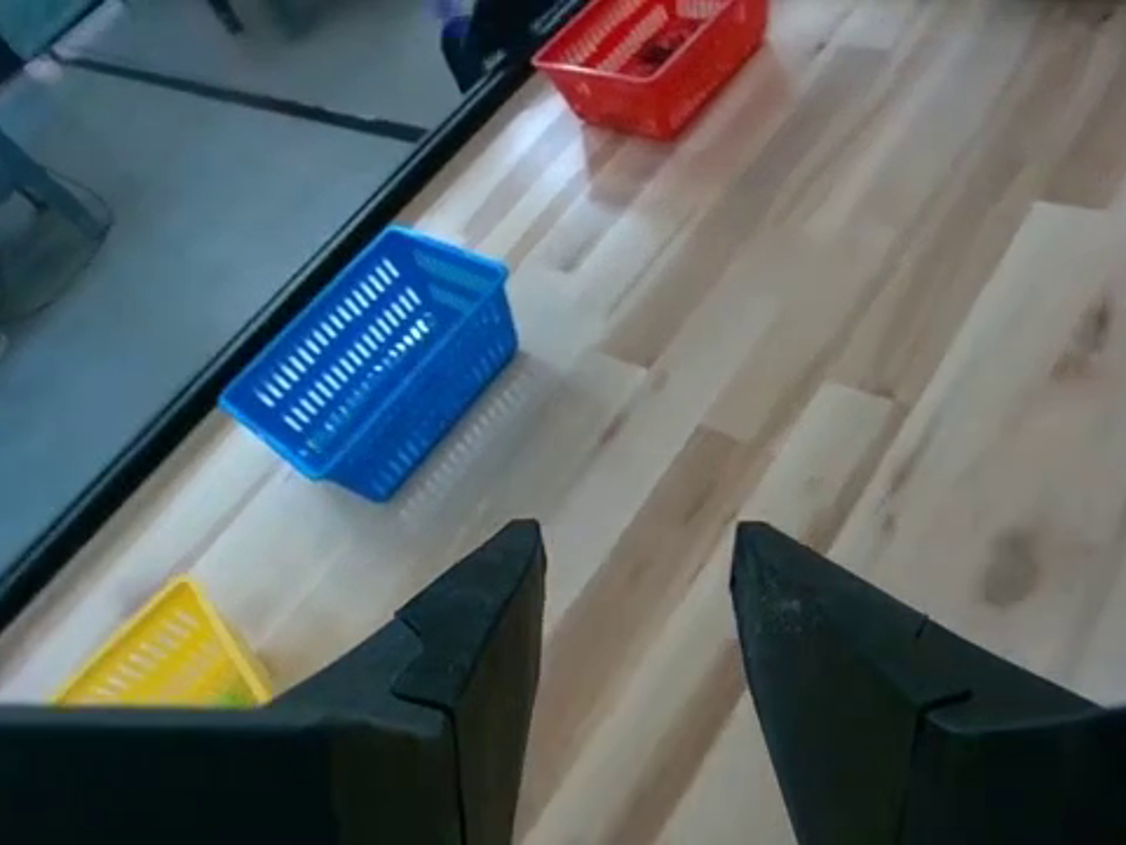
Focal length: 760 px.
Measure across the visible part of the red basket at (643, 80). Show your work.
True size ≈ 13.5 cm
Edges: (543, 70), (735, 70)
Apparent size = 735 - 543 = 192 px
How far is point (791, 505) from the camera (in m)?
0.343
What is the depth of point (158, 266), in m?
2.530
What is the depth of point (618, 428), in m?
0.402
